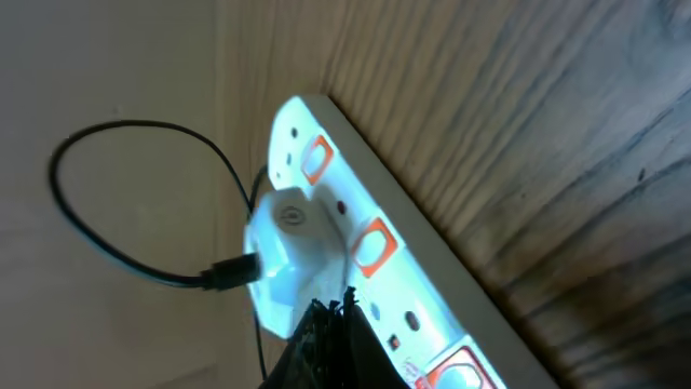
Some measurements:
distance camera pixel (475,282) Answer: 12.5 cm
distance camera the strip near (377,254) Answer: 13.9 cm
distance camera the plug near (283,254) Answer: 13.6 cm
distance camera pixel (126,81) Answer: 40.3 cm
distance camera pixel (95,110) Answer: 41.2 cm
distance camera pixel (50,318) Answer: 65.8 cm
